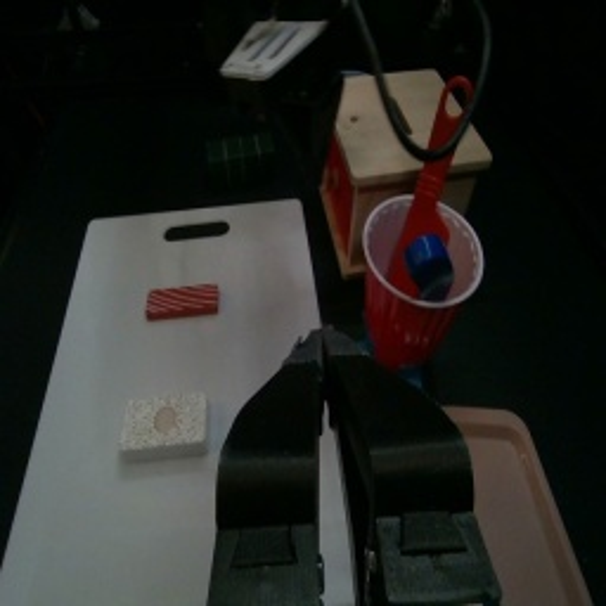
Tell me the distance from the viewpoint to point (287, 476).
A) 2.8 inches
B) 1.4 inches
A)
i need the depth for point (479, 365)
A) 8.3 inches
B) 29.7 inches
C) 15.7 inches
C)
Find the depth of point (540, 469).
A) 6.2 inches
B) 13.0 inches
C) 2.9 inches
B)
